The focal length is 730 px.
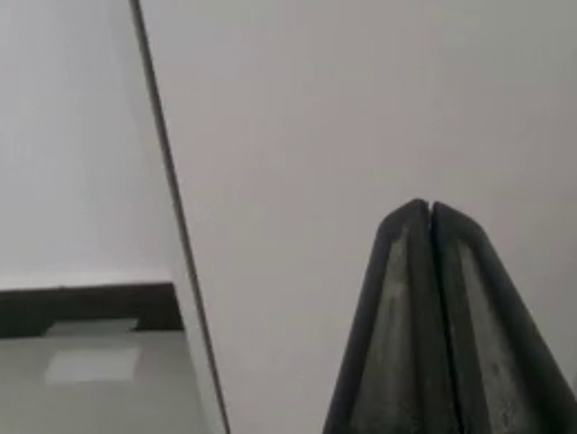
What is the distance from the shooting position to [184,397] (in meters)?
0.767

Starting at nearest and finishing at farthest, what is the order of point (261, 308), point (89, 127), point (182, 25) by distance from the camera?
point (182, 25) < point (261, 308) < point (89, 127)

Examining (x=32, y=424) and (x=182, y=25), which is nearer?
(x=182, y=25)

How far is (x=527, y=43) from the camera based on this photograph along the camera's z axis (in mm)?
349

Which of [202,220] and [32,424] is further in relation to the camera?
[32,424]

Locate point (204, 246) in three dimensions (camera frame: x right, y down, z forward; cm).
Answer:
(-4.8, 1.8, 43.2)

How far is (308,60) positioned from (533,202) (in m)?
0.158

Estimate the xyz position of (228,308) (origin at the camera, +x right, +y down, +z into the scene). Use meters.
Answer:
(-0.037, 0.059, 0.464)

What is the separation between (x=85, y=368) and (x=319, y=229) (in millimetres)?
478

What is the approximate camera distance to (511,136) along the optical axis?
382 mm

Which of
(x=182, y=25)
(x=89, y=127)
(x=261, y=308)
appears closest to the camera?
(x=182, y=25)

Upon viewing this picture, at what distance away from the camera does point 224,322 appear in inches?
18.57

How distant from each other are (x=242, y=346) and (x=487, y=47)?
10.03 inches

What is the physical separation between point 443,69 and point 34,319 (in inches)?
24.25

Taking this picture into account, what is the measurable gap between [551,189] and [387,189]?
0.096 m

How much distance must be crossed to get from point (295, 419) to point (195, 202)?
22.4 cm

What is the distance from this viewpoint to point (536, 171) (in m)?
0.396

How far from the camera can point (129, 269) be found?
79.2 cm

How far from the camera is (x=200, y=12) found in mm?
339

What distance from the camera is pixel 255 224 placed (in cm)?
42.1

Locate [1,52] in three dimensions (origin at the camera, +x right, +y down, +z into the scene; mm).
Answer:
(-237, -136, 637)

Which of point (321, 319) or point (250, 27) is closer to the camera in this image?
point (250, 27)

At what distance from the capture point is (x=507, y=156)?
390 millimetres
